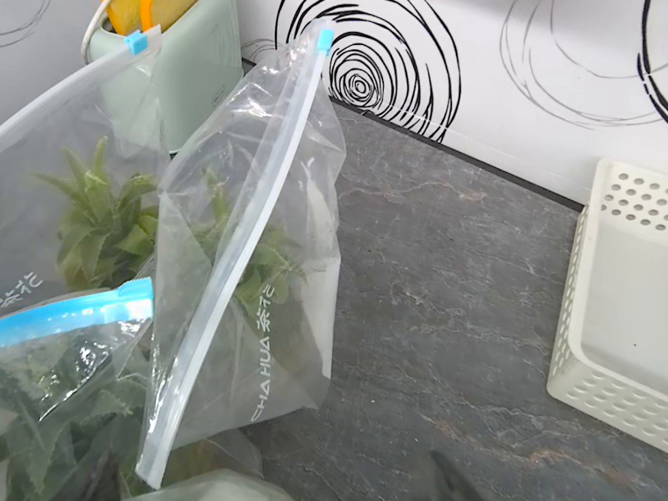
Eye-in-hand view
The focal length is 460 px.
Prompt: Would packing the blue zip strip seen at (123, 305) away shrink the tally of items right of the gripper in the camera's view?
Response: no

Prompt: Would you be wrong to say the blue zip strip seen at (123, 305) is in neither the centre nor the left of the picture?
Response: yes

